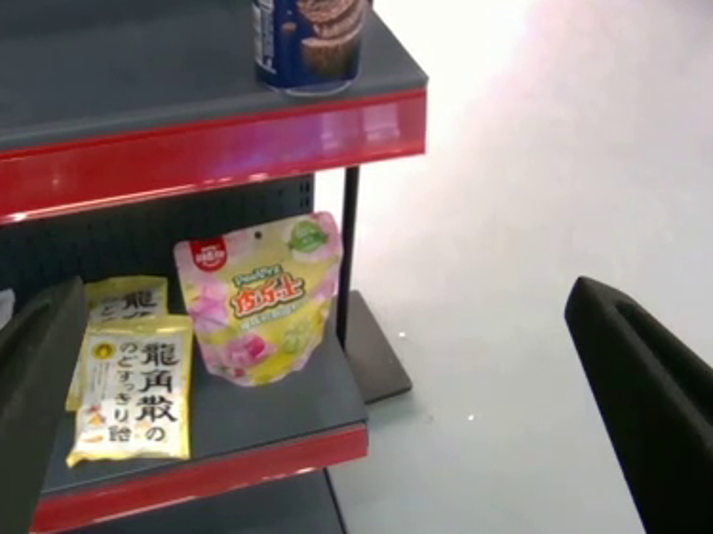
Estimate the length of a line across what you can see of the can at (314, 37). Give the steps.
Real span ≈ 6.3 cm
Edges: (255, 37), (362, 37)
Span in pixels = 362 - 255 = 107 px
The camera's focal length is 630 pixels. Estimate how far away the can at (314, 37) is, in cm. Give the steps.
Depth = focal length * real span / span in pixels = 630 * 6.3 / 107 = 37.1 cm
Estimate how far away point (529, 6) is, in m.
2.36
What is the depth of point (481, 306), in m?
1.57
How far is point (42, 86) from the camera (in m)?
0.40
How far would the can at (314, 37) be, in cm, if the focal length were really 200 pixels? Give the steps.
Depth = focal length * real span / span in pixels = 200 * 6.3 / 107 = 11.8 cm
